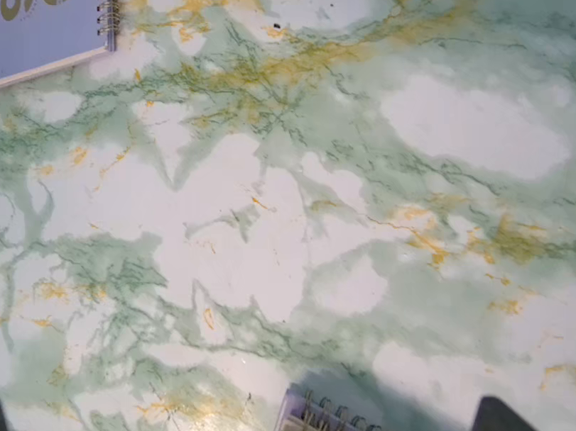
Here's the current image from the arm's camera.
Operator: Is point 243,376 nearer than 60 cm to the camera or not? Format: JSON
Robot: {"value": true}
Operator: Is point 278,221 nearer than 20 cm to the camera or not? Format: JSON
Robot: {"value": false}
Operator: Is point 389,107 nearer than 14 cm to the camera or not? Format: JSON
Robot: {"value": false}
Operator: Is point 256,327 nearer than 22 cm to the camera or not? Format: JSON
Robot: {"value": false}
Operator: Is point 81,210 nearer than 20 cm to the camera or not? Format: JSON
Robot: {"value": false}
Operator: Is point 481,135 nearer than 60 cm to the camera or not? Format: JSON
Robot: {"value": true}
